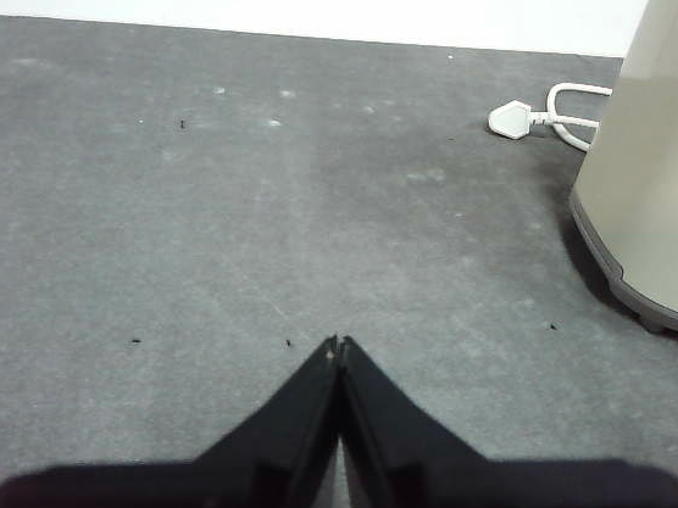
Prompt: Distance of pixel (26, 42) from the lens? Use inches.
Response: 22.3 in

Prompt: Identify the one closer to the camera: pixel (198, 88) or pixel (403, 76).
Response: pixel (198, 88)

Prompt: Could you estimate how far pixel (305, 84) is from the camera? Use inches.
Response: 21.8 in

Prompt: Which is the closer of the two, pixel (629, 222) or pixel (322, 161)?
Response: pixel (629, 222)

